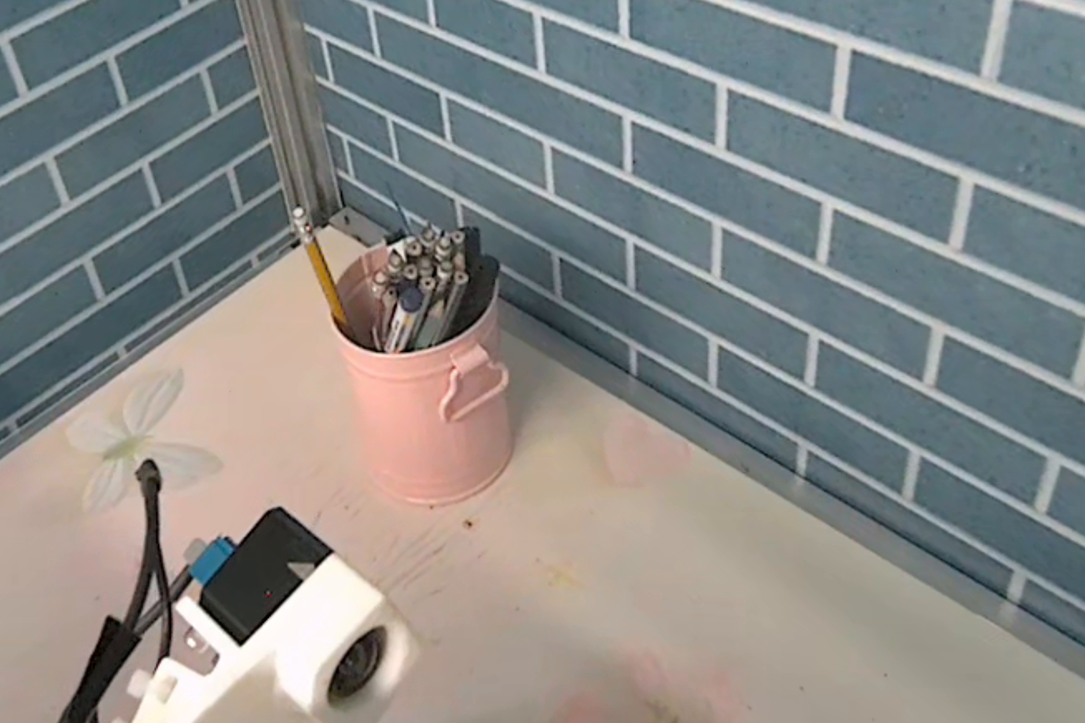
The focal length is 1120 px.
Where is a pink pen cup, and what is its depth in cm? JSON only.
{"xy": [427, 394], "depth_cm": 60.0}
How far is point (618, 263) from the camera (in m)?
0.69
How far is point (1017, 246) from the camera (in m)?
0.48
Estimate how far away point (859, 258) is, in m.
0.55
